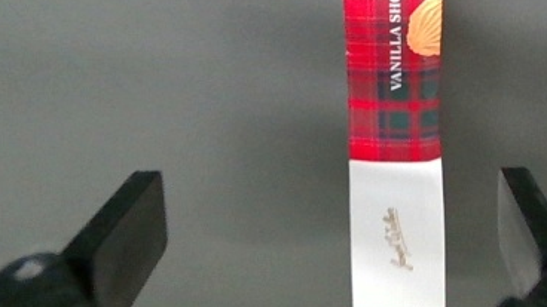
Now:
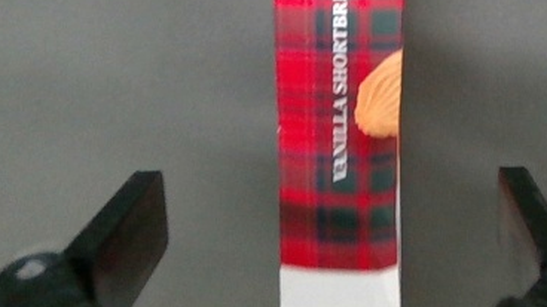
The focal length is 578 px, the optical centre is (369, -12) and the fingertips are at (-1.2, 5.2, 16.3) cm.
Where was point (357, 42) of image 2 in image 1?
out of view
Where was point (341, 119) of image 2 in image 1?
[397, 43]
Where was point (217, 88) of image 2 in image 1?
[278, 35]
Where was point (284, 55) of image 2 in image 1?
out of view
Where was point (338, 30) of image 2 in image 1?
out of view
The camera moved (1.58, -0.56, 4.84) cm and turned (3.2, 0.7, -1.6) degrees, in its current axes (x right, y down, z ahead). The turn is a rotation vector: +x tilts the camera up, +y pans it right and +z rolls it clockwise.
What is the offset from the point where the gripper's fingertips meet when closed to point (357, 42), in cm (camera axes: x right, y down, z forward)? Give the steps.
In image 1: out of view, so can't triangulate
Depth by eye ≈ 17.6 cm
Right of the camera = (x − centre x) × depth / focal length = (357 − 369) × 17.6 / 578 = -0.4 cm
Down from the camera = (y − centre y) × depth / focal length = (42 − (-12)) × 17.6 / 578 = 1.6 cm
From the fingertips = (right, down, depth) − fingertips = (-0.4, 1.6, 17.6) − (-1.2, 5.2, 16.3) = (0.8, -3.6, 1.3) cm
If I closed now, would that point be between the fingertips? no
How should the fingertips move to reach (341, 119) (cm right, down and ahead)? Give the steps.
In image 1: (397, 43)
Lens distortion: small
Without the rotation = (397, 43) rotated by (-3.2, -0.7, 1.6) degrees = (388, 76)
Parallax in x = 388 − 341 = 47 px
Pixels from centre = 388 − 369 = 19 px
Depth = (focal length × move right − pixels from centre × move ahead) / parallax = (578 × 1.58 − 19 × 4.84) / 47 = (913.24 − 91.96) / 47 = 821.28 / 47 = 17.5 cm
Right of the camera = (x − centre x) × depth / focal length = (341 − 369) × 17.5 / 578 = -0.8 cm
Down from the camera = (y − centre y) × depth / focal length = (119 − (-12)) × 17.5 / 578 = 4.0 cm
From the fingertips = (right, down, depth) − fingertips = (-0.8, 4.0, 17.5) − (-1.2, 5.2, 16.3) = (0.4, -1.2, 1.2) cm
If I closed now, would that point be between the fingertips? maybe
